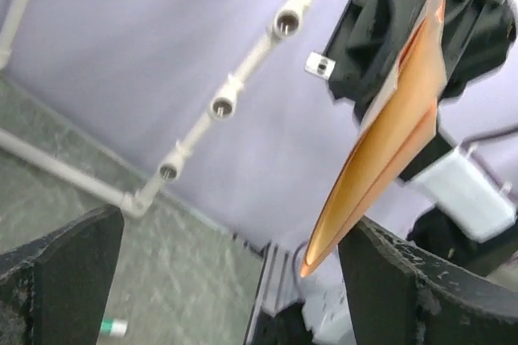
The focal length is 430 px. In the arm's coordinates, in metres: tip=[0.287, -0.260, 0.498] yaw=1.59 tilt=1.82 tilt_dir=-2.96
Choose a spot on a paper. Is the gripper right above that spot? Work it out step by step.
Paper: pixel (398, 123)
Spot straight below the gripper: below the picture
Gap right in the picture ≈ 0.017 m
Gap up in the picture ≈ -0.014 m, after correcting for the viewing angle (in raw pixels, the point is above the landing spot)
Picture right, in the arm's axes = (cos(yaw), sin(yaw)) = (cos(1.59), sin(1.59)) = (-0.019, 1.000)
Picture up, in the arm's axes = (-sin(yaw), cos(yaw)) = (-1.000, -0.019)
Move = gap right · picture right + gap up · picture up = 0.017 · (-0.019, 1.000) + (-0.014) · (-1.000, -0.019) = (0.014, 0.017) m
Target = tip + move = (0.287, -0.260) + (0.014, 0.017) = (0.301, -0.243) m
Distance to move = √(0.014² + 0.017²) = 0.022 m
Lined up (within 0.02 m)? 0.022 ≥ 0.02, so no
